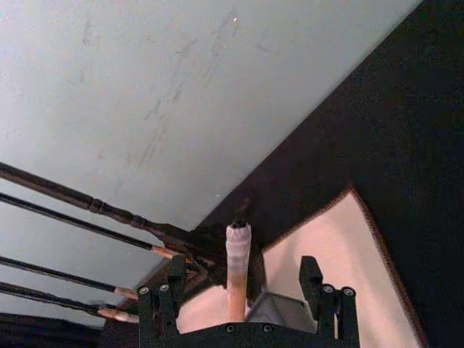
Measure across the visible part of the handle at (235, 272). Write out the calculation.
Physical span: about 1.3 cm
Edge pixels: (227, 272), (247, 272)
Span in pixels = 247 - 227 = 20 px
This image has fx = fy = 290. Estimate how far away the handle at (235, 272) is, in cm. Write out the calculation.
Depth = focal length * physical span / span in pixels = 290 * 1.3 / 20 = 18.9 cm
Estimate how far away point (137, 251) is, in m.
0.66
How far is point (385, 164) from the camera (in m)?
0.26
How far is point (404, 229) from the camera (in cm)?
22.1
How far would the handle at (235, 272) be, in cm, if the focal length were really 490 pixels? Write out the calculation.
Depth = focal length * physical span / span in pixels = 490 * 1.3 / 20 = 31.9 cm
